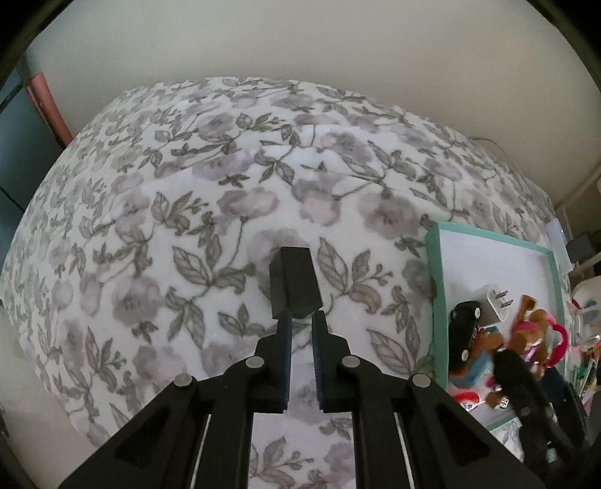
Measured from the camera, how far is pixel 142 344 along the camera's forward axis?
18.1 cm

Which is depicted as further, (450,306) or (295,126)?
(295,126)

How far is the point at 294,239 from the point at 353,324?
3.96 inches

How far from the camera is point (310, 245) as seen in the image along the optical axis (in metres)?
0.228

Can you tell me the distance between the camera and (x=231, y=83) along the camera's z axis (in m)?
0.369

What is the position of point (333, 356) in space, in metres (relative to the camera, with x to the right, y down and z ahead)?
(0.014, 0.042, 0.092)

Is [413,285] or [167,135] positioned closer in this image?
[413,285]

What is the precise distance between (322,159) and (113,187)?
31.5cm

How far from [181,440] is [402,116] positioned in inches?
18.83

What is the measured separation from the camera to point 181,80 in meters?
0.396

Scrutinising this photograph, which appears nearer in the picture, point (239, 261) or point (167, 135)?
point (239, 261)

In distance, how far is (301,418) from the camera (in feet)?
0.544

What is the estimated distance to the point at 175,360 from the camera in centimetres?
17.9

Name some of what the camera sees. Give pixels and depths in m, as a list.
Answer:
- black charger (295, 282): 0.169 m
- bedspread (188, 211): 0.240 m

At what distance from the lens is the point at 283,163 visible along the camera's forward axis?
0.872 feet

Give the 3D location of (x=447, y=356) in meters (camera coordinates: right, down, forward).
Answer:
(0.129, 0.086, 0.158)

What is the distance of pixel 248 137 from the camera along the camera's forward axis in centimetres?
29.0

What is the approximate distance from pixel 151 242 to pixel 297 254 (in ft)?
0.565
